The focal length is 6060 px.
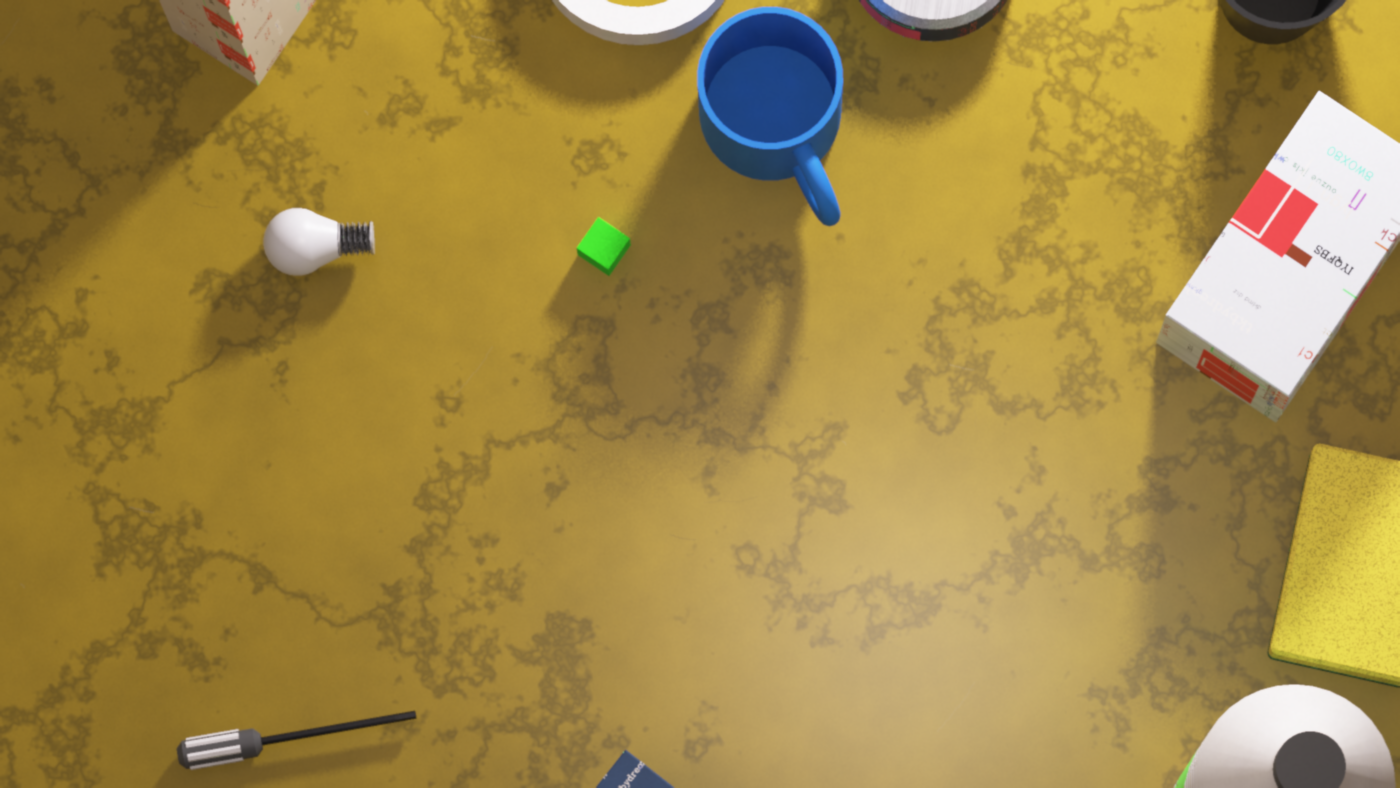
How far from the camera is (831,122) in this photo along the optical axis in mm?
2892

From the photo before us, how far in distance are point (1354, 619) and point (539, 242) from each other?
1.422 ft

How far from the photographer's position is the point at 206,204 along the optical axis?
2949 millimetres

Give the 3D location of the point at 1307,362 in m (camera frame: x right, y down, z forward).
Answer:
(0.286, -0.015, 2.853)

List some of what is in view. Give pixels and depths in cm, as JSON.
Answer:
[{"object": "box", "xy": [1291, 260], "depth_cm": 286.1}, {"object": "bulb", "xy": [312, 241], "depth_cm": 291.5}]

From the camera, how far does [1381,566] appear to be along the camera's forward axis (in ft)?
9.478

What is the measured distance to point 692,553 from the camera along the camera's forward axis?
2918 millimetres

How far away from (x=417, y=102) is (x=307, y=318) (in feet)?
0.391

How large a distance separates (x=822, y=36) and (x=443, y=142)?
202 mm

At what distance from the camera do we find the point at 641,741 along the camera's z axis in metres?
2.904

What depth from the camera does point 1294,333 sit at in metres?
2.855

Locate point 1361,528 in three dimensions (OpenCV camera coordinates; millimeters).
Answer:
(316, 64, 2892)

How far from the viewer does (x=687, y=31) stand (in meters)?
2.958

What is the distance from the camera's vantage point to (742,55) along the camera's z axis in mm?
2954

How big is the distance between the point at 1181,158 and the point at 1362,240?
0.404 feet
